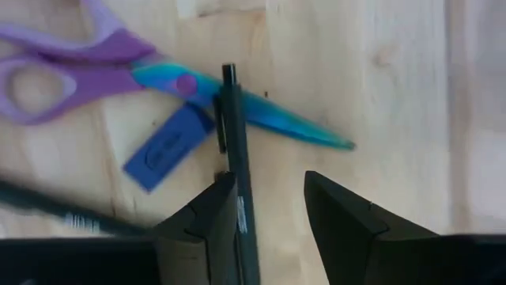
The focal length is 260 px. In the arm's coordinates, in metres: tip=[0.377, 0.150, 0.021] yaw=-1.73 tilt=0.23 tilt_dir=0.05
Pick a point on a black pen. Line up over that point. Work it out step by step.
Black pen: pixel (235, 150)
Going straight down, the gripper lands at: (274, 170)
Offset right in the image ≈ -0.019 m
Offset up in the image ≈ 0.013 m
Image right, in the arm's axes = (cos(yaw), sin(yaw)) = (cos(-1.73), sin(-1.73)) = (-0.159, -0.987)
Image up, in the arm's axes = (-sin(yaw), cos(yaw)) = (0.987, -0.159)
Move = offset right * image right + offset up * image up = -0.019 * (-0.159, -0.987) + 0.013 * (0.987, -0.159) = (0.016, 0.017) m
Goal = tip + move = (0.377, 0.150) + (0.016, 0.017) = (0.393, 0.167) m
Length of the move = sqrt(0.016^2 + 0.017^2) = 0.023 m
Lined up before moving (within 0.02 m)? 0.023 >= 0.02, so no
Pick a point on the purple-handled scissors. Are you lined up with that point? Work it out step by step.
Purple-handled scissors: pixel (96, 63)
Going straight down, the gripper lands at: (274, 170)
Offset right in the image ≈ -0.085 m
Offset up in the image ≈ 0.054 m
Image right, in the arm's axes = (cos(yaw), sin(yaw)) = (cos(-1.73), sin(-1.73)) = (-0.159, -0.987)
Image up, in the arm's axes = (-sin(yaw), cos(yaw)) = (0.987, -0.159)
Move = offset right * image right + offset up * image up = -0.085 * (-0.159, -0.987) + 0.054 * (0.987, -0.159) = (0.067, 0.075) m
Goal = tip + move = (0.377, 0.150) + (0.067, 0.075) = (0.444, 0.225) m
Length of the move = sqrt(0.067^2 + 0.075^2) = 0.101 m
Lined up (within 0.02 m)? 0.101 >= 0.02, so no
